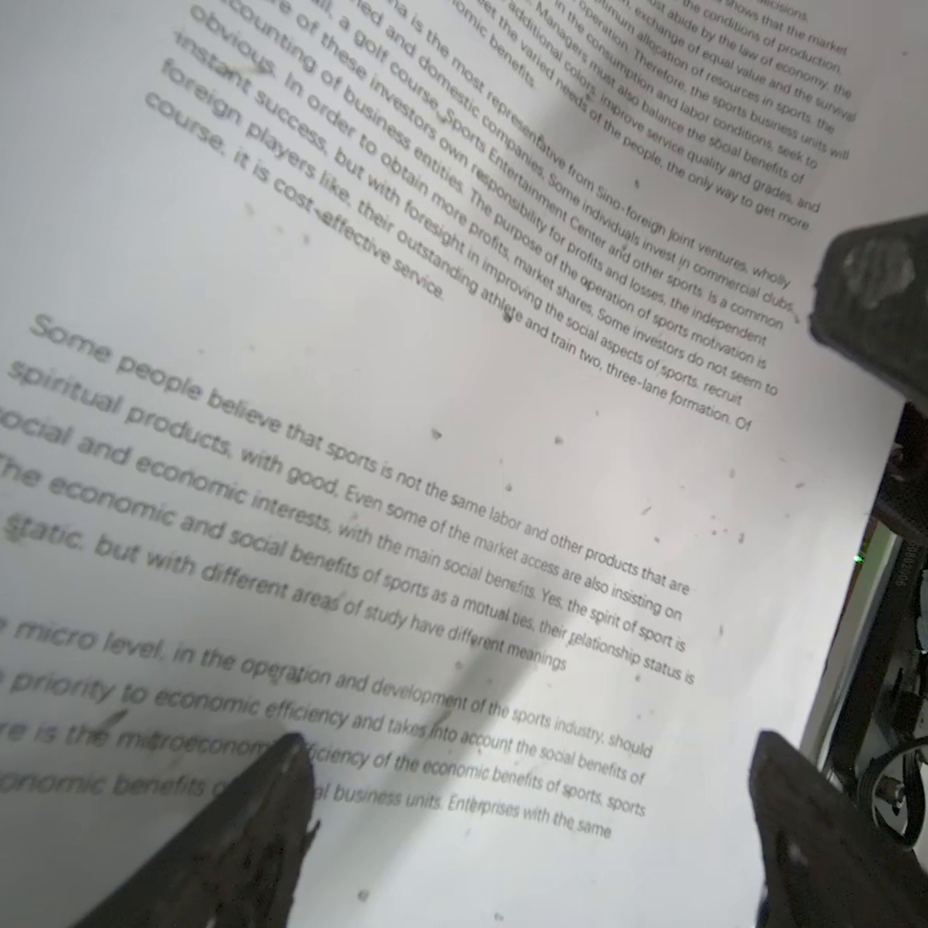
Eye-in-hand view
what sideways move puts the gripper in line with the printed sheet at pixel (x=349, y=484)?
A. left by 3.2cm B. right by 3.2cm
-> A. left by 3.2cm
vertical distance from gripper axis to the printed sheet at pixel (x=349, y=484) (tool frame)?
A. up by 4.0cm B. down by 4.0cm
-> A. up by 4.0cm
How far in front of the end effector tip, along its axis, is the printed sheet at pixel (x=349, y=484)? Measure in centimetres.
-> 2.6cm
